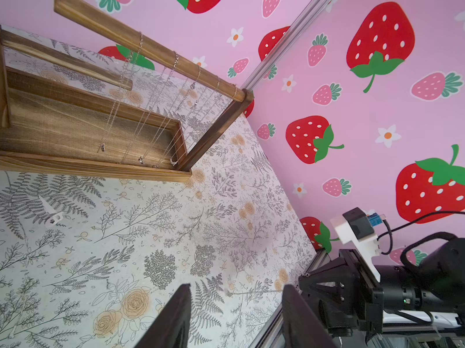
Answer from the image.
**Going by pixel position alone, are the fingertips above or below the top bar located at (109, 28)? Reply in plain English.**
The fingertips appear below the top bar located at (109, 28) in the 2D image.

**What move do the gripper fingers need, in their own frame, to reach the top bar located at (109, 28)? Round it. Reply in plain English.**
The gripper-frame move from the fingertips to the top bar located at (109, 28) is 12 cm left, 12 cm up and 16 cm forward.

